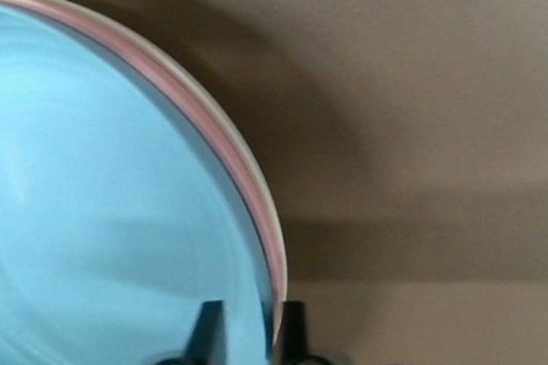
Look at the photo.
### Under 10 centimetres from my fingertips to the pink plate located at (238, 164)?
yes

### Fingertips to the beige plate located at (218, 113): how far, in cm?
7.2 centimetres

